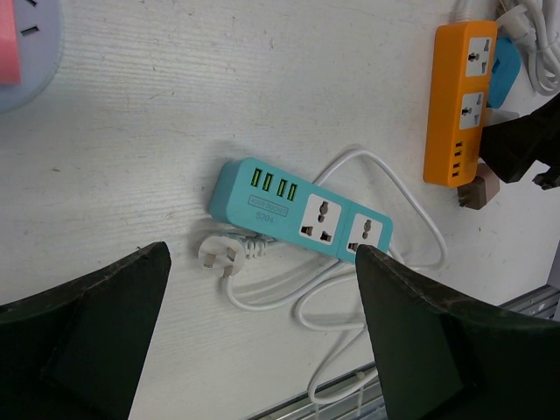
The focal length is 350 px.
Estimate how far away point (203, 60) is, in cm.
23.3
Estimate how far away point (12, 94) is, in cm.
16.8
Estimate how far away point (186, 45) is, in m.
0.23
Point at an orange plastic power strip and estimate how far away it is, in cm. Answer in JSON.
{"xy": [464, 52], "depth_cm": 31.2}
